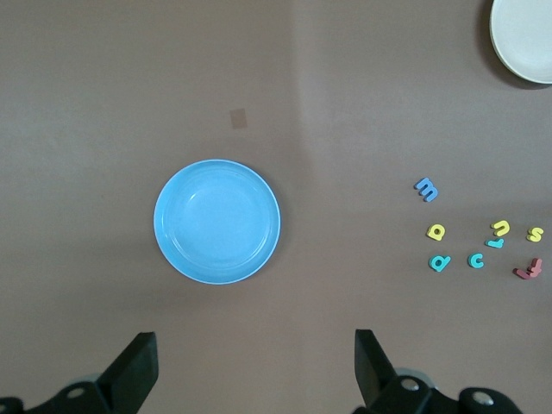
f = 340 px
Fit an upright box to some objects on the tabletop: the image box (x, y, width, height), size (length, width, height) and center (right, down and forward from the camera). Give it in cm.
- blue plate: [154, 160, 126, 125], [19.4, 19.3, 2.1], [-9.3, 2.5, 53.9] cm

